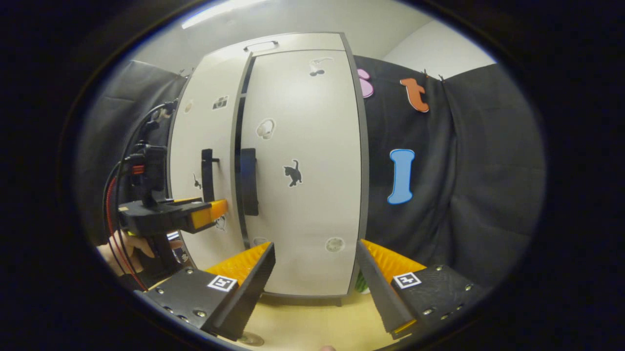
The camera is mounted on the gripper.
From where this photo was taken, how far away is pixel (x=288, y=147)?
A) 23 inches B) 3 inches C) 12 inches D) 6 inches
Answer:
C
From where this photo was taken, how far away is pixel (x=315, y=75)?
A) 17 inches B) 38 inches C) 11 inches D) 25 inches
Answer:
C
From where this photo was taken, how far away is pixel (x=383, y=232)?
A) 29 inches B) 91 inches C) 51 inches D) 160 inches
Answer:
A
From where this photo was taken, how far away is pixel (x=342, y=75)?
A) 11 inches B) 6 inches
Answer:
A
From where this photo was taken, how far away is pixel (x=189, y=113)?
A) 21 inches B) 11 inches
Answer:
B
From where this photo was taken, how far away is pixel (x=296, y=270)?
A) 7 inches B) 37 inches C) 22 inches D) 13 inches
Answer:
D
